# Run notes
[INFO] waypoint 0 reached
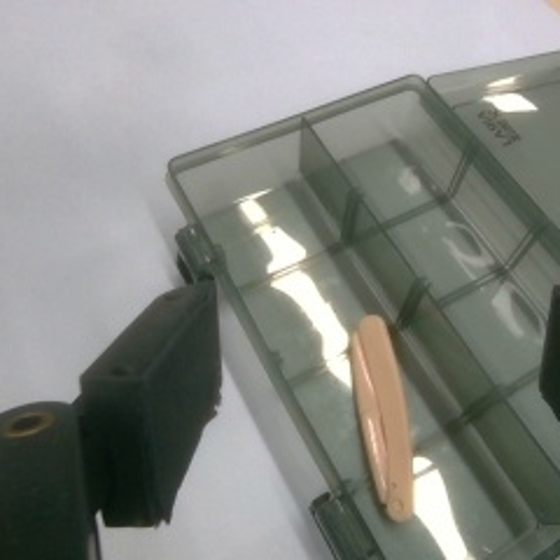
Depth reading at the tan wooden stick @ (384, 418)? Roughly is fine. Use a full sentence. Looking through the camera, the tan wooden stick @ (384, 418) is about 197 millimeters away.
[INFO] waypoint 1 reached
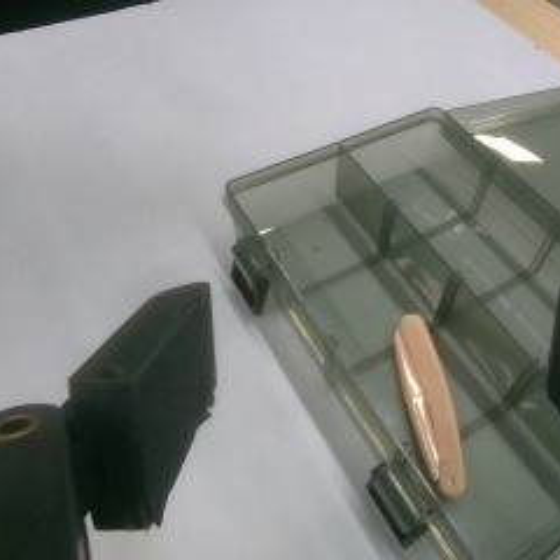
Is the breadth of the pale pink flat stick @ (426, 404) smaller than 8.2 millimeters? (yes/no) no
